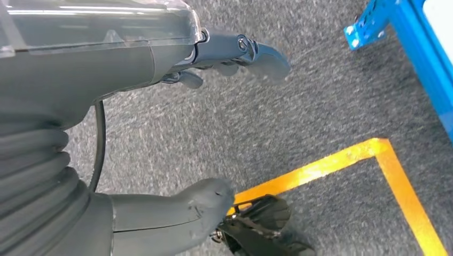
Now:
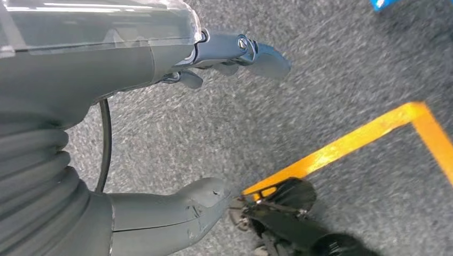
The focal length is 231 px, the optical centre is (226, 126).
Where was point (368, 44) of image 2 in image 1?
[344, 77]
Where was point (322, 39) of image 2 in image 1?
[302, 68]
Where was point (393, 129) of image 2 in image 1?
[358, 161]
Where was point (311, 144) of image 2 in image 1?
[282, 166]
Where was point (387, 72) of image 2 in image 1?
[358, 107]
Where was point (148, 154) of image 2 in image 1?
[128, 158]
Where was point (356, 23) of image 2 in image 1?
[334, 56]
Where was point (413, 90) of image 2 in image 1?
[380, 126]
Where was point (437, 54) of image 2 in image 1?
[404, 95]
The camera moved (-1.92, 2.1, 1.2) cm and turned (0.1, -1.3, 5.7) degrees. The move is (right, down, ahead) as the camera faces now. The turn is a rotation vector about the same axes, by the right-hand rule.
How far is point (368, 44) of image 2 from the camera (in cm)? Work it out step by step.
Same point in image 1: (344, 77)
Lens distortion: small
With the camera's turn undone = (344, 77) rotated by (-0.1, 1.3, -5.7) degrees = (345, 65)
Shift in x = 345 − 368 = -23 px
Pixels from centre = 345 − 226 = 119 px
Depth = (focal length × move right − pixels from centre × move ahead) / shift = (231 × (-1.92) − 119 × 1.2) / (-23) = (-443.52 − 142.8) / (-23) = -586.32 / (-23) = 25.5 cm
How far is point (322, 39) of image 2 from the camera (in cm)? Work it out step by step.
Same point in image 1: (302, 68)
Lens distortion: small
With the camera's turn undone = (302, 68) rotated by (-0.1, 1.3, -5.7) degrees = (302, 60)
Shift in y = 60 − 39 = 21 px
Pixels from centre = 60 − 126 = -66 px
Depth = (focal length × move down − pixels from centre × move ahead) / shift = (231 × 2.1 − (-66) × 1.2) / 21 = (485.1 − (-79.2)) / 21 = 564.3 / 21 = 26.9 cm
